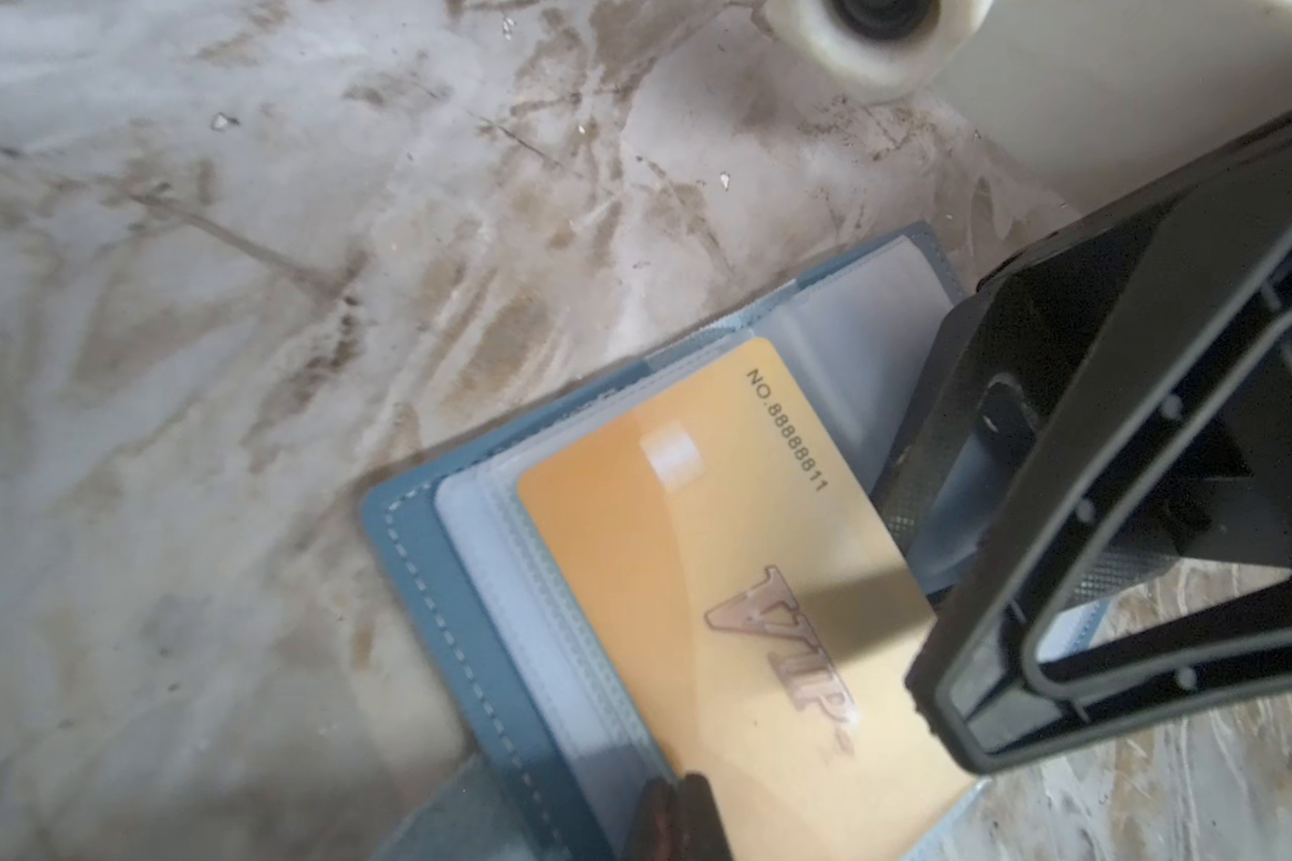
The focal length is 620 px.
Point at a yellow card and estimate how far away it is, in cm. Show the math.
Location: (755, 608)
Endpoints: (645, 720), (909, 574)
Apparent size = √((909 - 645)² + (720 - 574)²) = 302 px
Physical size ≈ 5.3 cm
Distance from the camera = focal length × physical size / apparent size = 620 × 5.3 / 302 = 10.9 cm
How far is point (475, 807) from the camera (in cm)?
9.2
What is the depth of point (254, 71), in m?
0.115
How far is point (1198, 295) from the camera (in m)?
0.078
